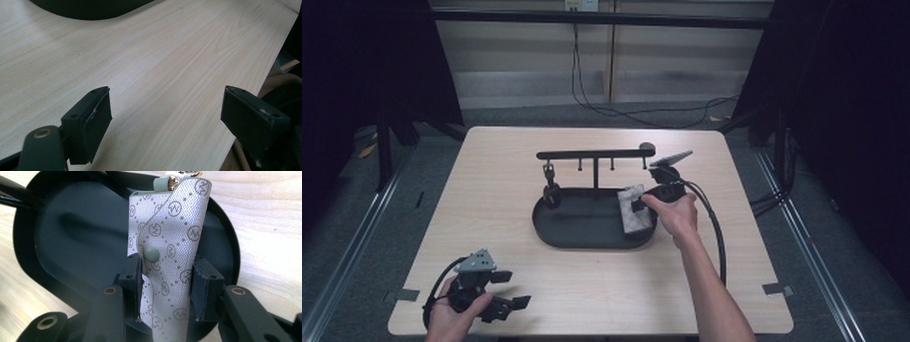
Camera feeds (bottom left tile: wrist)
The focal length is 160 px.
Question: Work out how far the small grey wallet at 167,242 is from the camera's viewpoint. No need to be exact.
Answer: Its depth is about 8 cm.

Question: Tell which is farther away: the spot at 211,218 or the spot at 150,265.
Answer: The spot at 211,218, I'd say.

Question: What's the depth to the spot at 123,254? No need to be exact.
Answer: Around 18 cm.

Question: Would the spot at 181,315 be farther from the viewpoint than the spot at 122,203?
Answer: No

Question: What's the distance from my viewpoint to the spot at 43,217? No need to be exact.
Answer: About 24 cm.

Question: What is the direct line distance between the small grey wallet at 167,242 and the spot at 181,315? No need to be exact.
Answer: It comes to 4 cm.

Question: Quick one: depth of the spot at 274,238? No need to be exact.
Answer: That's 13 cm.

